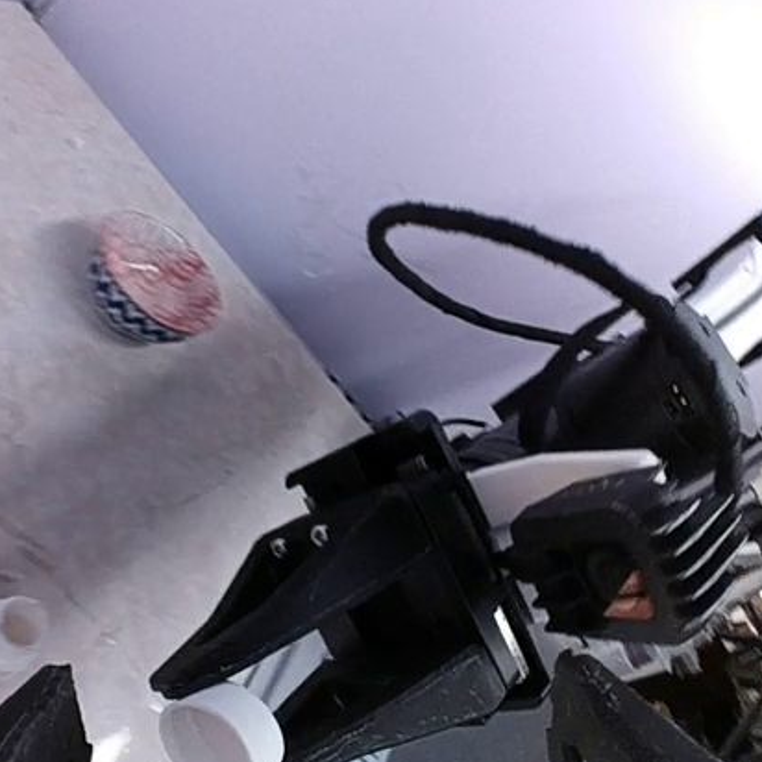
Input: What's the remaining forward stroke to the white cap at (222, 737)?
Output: 0.02 m
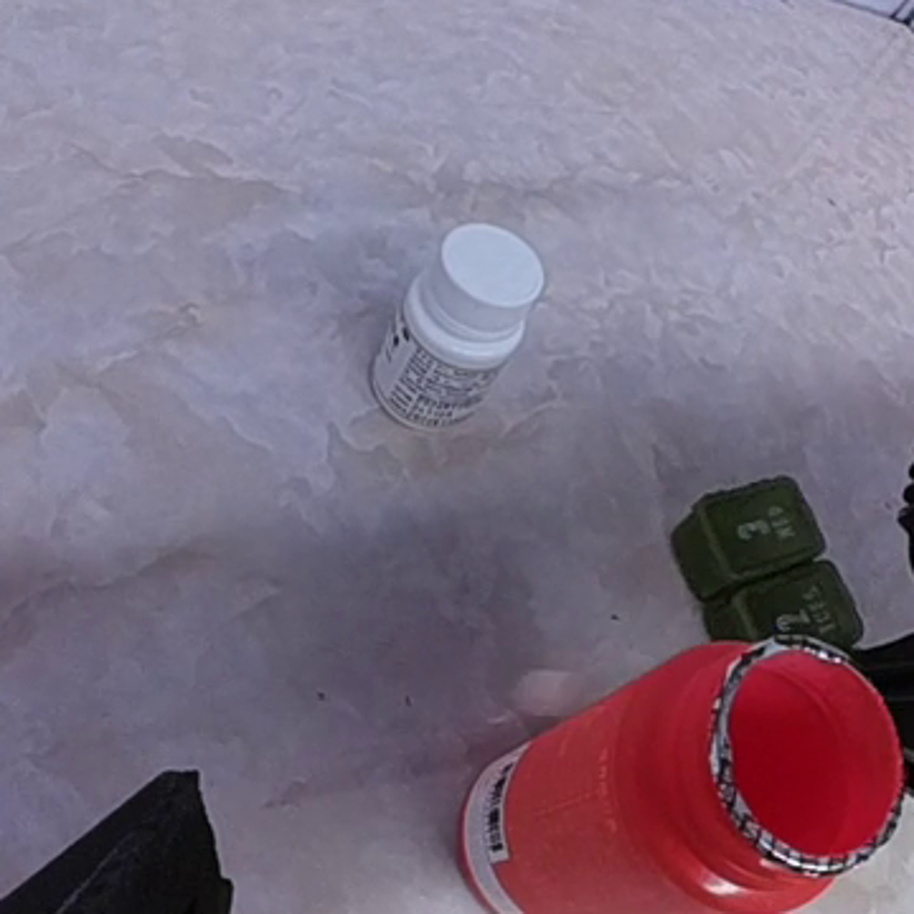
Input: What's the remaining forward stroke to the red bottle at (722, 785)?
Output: 0.02 m
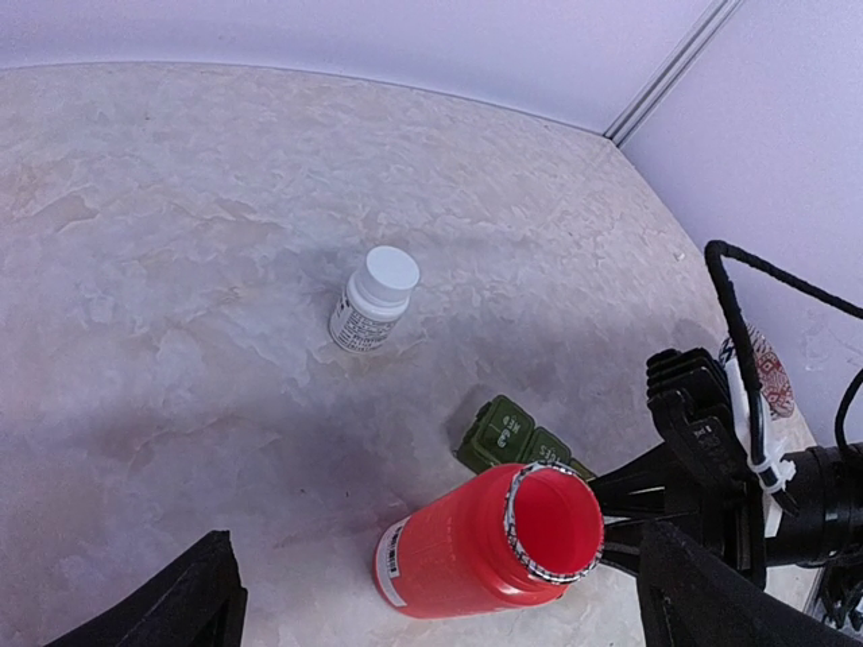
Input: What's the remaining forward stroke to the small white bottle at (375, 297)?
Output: 0.15 m
